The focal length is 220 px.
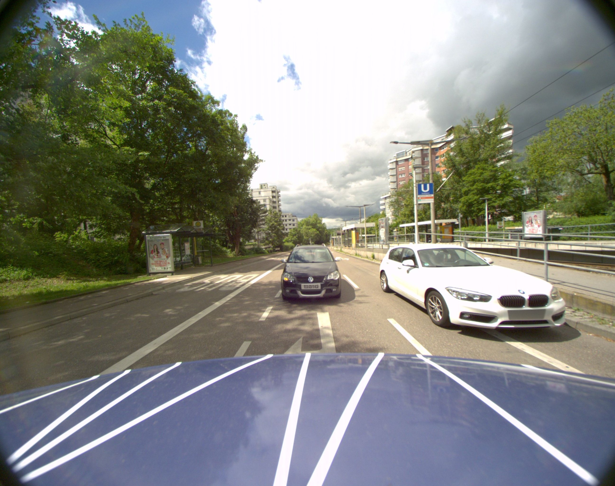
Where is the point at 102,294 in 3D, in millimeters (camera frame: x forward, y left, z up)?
(7706, 7360, -1749)

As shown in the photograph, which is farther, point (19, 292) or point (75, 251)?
point (75, 251)

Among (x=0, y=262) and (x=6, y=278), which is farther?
(x=0, y=262)

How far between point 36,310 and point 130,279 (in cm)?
712

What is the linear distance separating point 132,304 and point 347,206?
44982 millimetres

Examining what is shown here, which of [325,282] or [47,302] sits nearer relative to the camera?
[325,282]

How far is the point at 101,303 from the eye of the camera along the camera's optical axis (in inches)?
255

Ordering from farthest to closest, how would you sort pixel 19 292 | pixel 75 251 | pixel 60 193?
pixel 75 251 > pixel 19 292 > pixel 60 193

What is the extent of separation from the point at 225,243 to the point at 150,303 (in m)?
36.2

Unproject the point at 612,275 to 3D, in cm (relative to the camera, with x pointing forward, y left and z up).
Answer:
(825, -1160, -114)

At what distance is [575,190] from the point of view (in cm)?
2996

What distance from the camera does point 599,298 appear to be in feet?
13.4

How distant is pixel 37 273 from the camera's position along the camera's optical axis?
10.3m

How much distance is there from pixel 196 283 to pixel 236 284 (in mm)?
2302

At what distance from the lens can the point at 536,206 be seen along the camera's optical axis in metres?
43.7

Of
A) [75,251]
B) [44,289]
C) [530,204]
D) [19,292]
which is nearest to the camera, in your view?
[19,292]

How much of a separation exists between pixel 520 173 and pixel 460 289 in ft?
167

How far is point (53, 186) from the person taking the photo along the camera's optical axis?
5523 millimetres

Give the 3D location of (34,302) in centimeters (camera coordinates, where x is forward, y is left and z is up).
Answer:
(690, 877, -181)

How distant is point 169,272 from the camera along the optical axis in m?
11.5

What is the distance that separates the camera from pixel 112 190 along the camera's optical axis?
624 centimetres

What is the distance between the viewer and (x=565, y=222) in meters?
22.5

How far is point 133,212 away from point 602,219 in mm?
38495
